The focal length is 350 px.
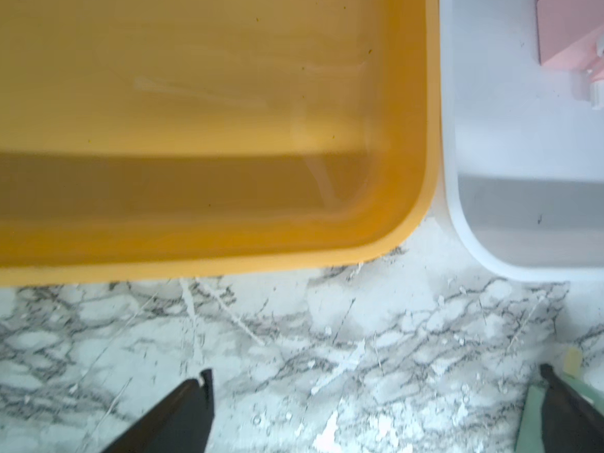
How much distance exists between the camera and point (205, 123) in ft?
0.78

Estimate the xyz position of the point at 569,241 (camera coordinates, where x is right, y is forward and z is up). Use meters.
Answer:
(0.211, 0.240, -0.012)

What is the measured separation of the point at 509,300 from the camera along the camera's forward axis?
0.24m

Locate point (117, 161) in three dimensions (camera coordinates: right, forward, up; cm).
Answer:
(-11.1, 23.7, 3.9)

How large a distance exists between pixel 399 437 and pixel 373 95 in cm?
22.9

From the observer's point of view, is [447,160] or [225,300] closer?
[447,160]

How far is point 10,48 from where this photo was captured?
231mm

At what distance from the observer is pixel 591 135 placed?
234mm

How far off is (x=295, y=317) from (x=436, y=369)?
0.11m

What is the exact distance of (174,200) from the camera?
239 millimetres

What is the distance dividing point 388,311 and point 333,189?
0.09m

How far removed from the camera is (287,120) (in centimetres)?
23.7

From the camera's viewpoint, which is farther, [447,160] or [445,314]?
[445,314]

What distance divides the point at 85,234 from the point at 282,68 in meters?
0.16

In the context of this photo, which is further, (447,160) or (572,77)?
(572,77)

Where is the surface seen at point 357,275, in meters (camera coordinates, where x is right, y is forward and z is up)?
(0.041, 0.242, -0.032)

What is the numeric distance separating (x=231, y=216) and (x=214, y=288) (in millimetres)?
46

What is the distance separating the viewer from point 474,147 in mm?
235

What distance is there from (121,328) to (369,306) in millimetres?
157

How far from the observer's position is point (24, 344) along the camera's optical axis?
24.5 centimetres

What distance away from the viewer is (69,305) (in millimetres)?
244
